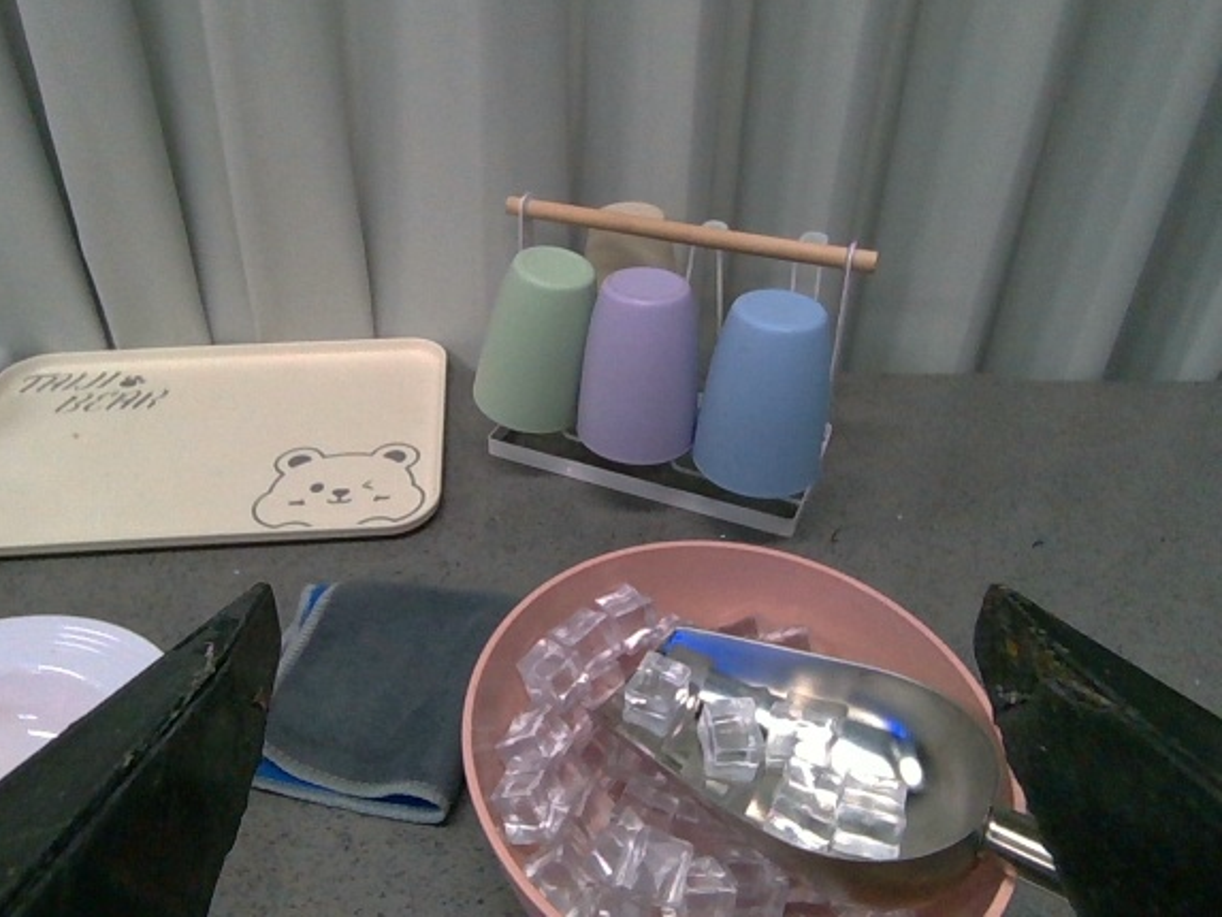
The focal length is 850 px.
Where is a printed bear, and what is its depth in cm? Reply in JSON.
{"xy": [357, 489], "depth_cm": 60.4}
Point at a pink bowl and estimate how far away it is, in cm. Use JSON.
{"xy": [713, 585], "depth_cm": 39.8}
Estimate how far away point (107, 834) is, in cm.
6.7
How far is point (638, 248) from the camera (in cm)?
59.4
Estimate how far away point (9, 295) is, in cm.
72.5
